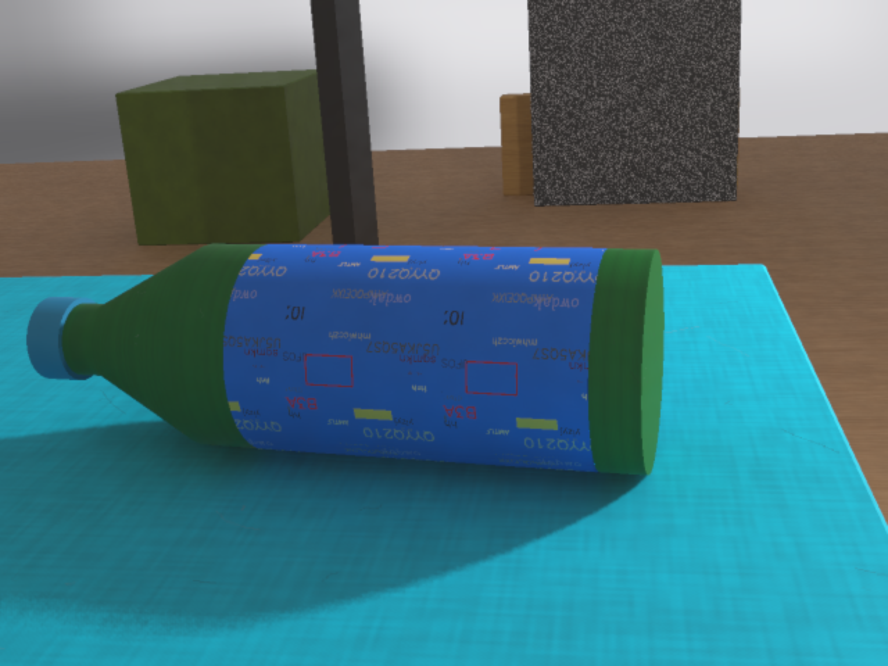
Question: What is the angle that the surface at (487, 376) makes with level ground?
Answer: approx. 81°

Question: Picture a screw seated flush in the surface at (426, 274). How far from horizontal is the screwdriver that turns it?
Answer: approx. 64°

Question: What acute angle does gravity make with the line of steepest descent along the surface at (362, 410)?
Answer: approx. 12°

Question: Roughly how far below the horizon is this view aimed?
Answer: approx. 19°

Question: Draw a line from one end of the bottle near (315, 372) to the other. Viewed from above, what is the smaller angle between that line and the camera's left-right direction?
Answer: approx. 16°

